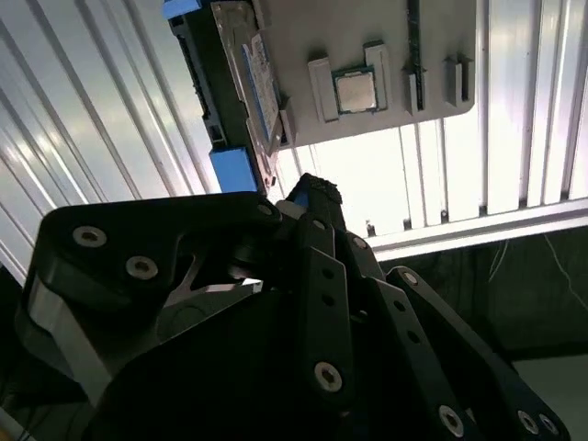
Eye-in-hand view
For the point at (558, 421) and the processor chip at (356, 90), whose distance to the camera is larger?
The processor chip at (356, 90) is more distant.
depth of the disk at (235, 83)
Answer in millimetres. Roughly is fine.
The disk at (235, 83) sits about 182 mm away.
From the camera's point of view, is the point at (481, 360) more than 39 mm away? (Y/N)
Y.
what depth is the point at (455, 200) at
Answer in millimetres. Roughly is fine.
Close to 384 mm.
